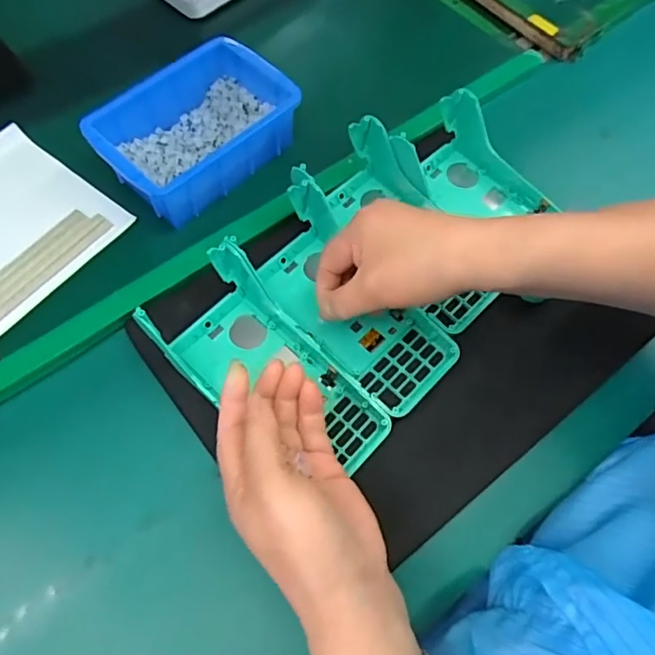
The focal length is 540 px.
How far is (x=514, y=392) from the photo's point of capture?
401 millimetres

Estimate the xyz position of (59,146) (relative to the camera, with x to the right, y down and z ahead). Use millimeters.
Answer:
(-228, -153, 455)

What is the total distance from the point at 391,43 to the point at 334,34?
0.056 m

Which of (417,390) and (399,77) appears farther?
(399,77)

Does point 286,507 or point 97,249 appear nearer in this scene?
point 286,507

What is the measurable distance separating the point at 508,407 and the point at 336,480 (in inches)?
6.50

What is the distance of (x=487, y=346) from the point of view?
39.9cm

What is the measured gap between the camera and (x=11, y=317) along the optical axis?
38.3 cm

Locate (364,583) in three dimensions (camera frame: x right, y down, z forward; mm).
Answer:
(17, 121, 253)

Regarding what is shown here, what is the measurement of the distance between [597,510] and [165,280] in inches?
12.73

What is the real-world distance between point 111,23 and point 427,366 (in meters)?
0.473

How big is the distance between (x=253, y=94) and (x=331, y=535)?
14.09 inches

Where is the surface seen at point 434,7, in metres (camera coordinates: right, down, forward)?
(0.109, -0.325, 0.543)

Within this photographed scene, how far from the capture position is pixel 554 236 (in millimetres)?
299

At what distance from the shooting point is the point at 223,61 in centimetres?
44.3

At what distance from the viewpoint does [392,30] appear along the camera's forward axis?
1.750ft

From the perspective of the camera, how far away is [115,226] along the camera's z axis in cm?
42.1

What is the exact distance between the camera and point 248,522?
0.265 m

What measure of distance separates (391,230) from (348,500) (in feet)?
0.512

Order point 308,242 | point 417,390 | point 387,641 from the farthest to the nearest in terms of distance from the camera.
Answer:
point 308,242, point 417,390, point 387,641

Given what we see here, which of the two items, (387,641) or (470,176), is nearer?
(387,641)

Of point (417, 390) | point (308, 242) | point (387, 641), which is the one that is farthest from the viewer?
point (308, 242)

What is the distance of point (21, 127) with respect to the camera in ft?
1.474
